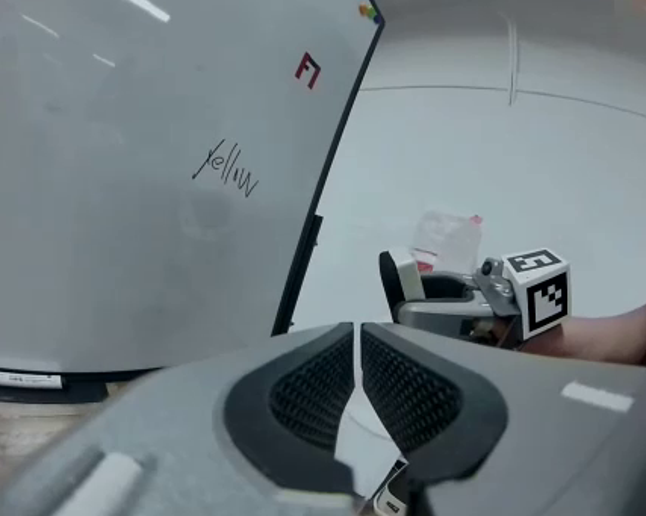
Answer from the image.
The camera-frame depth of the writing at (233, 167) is 0.333m.
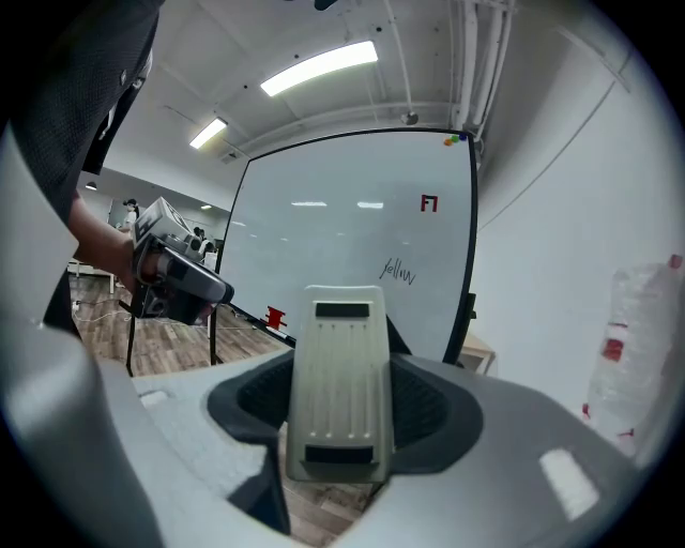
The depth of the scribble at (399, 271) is 0.487m.
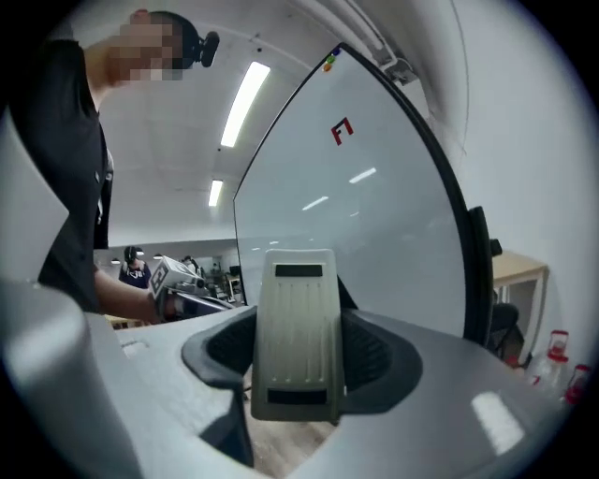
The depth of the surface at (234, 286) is 4.801m.
